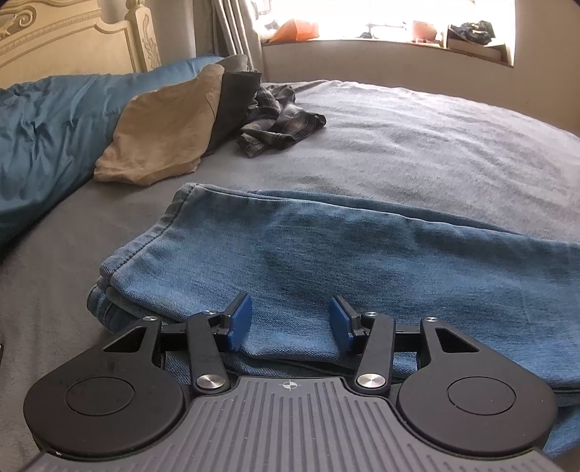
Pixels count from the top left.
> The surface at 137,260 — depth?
about 16.4 centimeters
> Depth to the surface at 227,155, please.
about 39.7 centimeters
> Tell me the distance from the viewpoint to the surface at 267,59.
about 135.7 centimeters
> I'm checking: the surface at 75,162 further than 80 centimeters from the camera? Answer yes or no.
no
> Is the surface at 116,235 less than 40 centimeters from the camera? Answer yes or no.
yes
